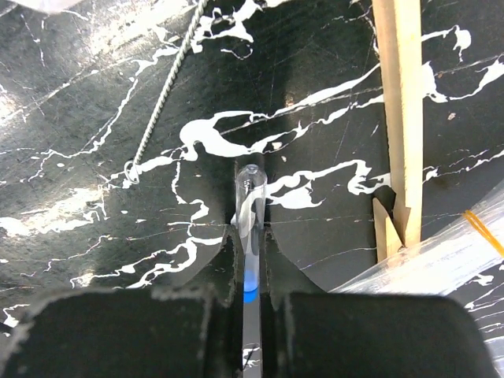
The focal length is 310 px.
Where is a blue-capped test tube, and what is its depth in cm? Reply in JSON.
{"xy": [250, 179], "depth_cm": 12.6}
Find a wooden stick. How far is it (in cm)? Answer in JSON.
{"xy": [396, 16], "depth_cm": 8.2}
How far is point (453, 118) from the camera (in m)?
0.117
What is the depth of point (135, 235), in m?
0.147
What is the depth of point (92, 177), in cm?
12.3
